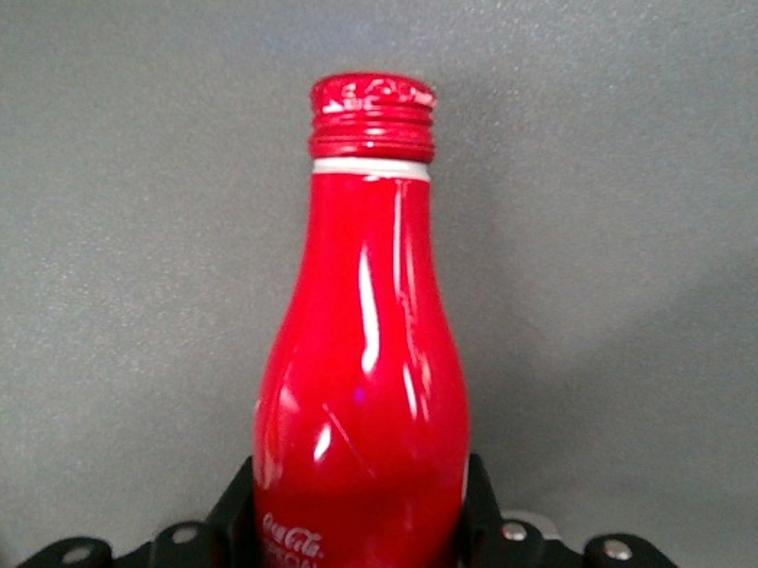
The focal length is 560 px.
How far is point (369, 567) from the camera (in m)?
0.114
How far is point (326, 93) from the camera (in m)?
0.114
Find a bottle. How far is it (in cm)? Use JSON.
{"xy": [360, 442], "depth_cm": 11.1}
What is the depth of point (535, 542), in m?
0.102
